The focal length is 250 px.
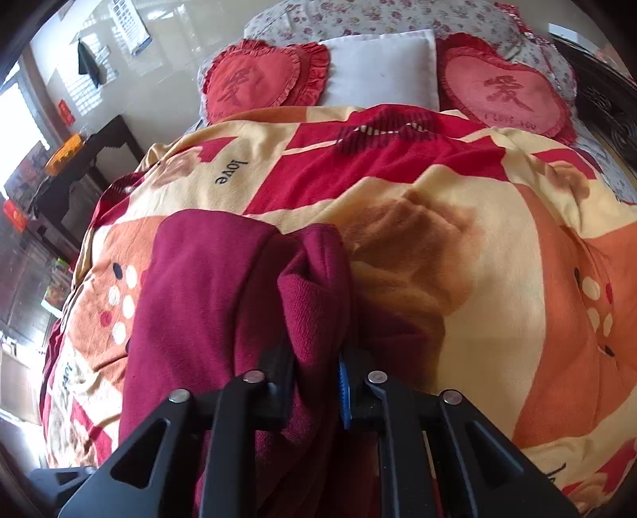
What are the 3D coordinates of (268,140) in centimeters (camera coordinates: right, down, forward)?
(-7.4, -18.4, 31.7)

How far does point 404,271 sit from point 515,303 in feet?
0.29

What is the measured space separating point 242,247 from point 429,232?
124mm

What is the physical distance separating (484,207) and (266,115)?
0.37 metres

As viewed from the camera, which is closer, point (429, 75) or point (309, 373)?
point (309, 373)

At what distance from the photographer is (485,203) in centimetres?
16.1

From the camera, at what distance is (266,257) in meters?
0.13

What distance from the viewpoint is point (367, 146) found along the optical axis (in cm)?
24.4

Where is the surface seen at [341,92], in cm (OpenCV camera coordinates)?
(5.0, -39.4, 44.9)

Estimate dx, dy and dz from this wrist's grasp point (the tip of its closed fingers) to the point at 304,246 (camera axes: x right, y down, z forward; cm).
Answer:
(-0.9, -4.8, 0.6)

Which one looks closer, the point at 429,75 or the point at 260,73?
the point at 429,75

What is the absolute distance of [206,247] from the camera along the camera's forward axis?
5.46 inches

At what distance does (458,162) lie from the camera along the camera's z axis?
0.18 m

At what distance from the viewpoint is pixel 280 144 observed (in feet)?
1.03

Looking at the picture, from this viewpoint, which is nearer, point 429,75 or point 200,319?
point 200,319

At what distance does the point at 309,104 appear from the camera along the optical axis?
0.47 metres

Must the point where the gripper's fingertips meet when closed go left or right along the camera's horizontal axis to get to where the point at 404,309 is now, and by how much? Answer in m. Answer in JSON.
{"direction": "right", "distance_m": 0.049}

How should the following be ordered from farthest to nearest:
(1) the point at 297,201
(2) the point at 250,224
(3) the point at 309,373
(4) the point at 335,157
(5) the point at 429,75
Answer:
(5) the point at 429,75 → (4) the point at 335,157 → (1) the point at 297,201 → (2) the point at 250,224 → (3) the point at 309,373

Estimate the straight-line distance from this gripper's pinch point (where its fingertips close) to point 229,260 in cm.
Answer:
6.5

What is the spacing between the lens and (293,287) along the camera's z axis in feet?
0.33

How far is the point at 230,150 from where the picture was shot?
12.06 inches

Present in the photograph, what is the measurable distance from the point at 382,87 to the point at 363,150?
1.124 feet

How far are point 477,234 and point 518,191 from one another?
92 mm

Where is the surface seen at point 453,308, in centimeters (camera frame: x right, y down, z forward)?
(8.3, 2.5, 13.4)

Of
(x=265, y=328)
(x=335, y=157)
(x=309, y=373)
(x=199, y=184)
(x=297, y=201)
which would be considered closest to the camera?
(x=309, y=373)

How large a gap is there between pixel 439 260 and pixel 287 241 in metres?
0.10

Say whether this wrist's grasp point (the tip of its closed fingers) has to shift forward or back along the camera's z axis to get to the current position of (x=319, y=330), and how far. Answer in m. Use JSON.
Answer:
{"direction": "back", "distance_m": 0.036}
